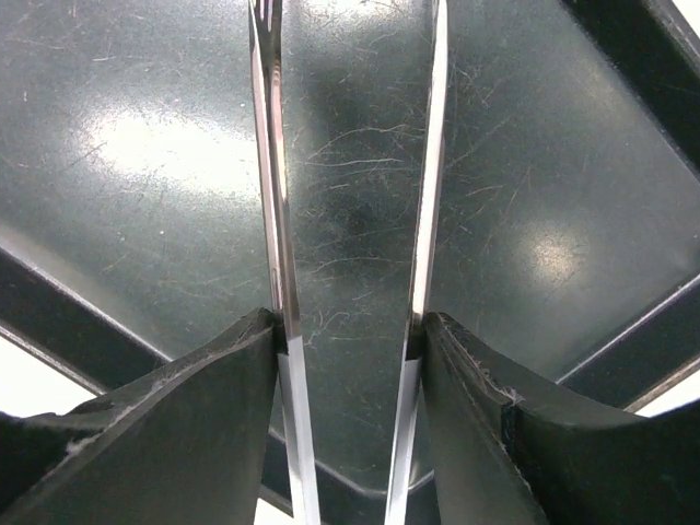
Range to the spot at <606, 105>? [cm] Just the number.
16.8
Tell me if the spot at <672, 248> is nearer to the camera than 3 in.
no
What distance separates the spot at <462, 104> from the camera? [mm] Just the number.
169
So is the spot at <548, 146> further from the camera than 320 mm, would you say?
no
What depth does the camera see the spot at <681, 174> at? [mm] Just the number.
177
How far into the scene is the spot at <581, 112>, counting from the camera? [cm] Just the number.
16.9
